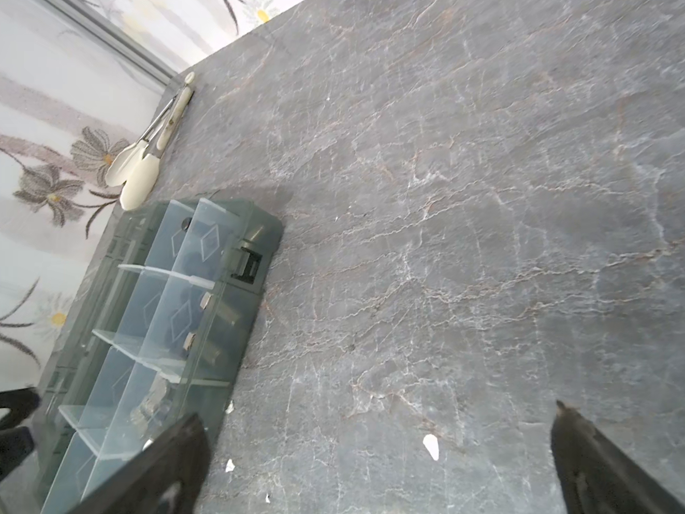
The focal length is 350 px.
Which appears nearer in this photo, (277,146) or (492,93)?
(492,93)

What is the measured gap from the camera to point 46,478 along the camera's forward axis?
1.311 ft

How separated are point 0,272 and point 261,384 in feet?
1.909

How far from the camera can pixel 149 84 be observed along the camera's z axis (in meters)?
0.773

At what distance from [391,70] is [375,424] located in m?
0.289

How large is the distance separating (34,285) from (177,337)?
0.482 metres

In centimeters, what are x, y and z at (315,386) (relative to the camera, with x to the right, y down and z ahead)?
(-1.8, 8.9, 27.3)

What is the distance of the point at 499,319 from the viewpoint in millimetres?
201

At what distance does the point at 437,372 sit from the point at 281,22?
1.711 ft

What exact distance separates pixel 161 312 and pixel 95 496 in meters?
0.286

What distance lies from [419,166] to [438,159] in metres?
0.016

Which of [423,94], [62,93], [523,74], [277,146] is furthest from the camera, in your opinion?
[62,93]

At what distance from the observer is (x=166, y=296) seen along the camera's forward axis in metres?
0.339

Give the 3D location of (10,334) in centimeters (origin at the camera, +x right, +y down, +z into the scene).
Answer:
(-53.4, 11.5, 64.1)

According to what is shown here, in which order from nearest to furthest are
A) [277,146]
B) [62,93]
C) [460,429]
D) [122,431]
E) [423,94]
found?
[460,429] → [423,94] → [122,431] → [277,146] → [62,93]

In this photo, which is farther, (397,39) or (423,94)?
(397,39)

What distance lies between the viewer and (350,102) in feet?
1.156

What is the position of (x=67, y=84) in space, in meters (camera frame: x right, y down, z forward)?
(-0.497, -0.297, 0.678)

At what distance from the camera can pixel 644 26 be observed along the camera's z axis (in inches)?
7.64

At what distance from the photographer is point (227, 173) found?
0.468m

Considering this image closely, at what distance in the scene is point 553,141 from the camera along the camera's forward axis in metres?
0.210

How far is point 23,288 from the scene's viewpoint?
2.128 feet

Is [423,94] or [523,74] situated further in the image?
[423,94]
